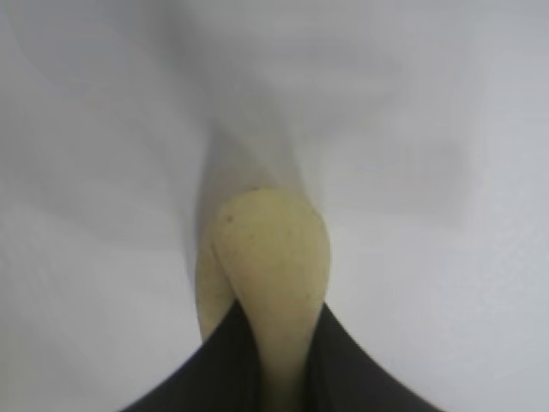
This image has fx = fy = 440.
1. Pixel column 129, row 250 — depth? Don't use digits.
fifteen centimetres
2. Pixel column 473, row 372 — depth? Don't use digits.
sixteen centimetres
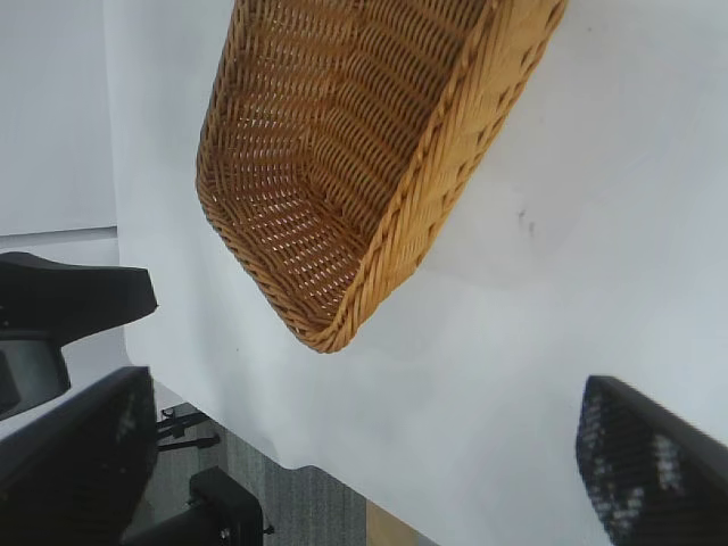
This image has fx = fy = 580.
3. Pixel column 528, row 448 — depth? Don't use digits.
thirty-four centimetres
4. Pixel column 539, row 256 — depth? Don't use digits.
thirty-two centimetres
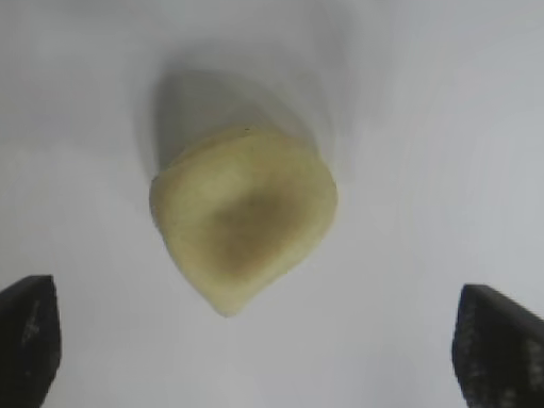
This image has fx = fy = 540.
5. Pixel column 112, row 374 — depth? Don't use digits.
twenty-three centimetres
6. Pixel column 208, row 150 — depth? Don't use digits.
seventeen centimetres
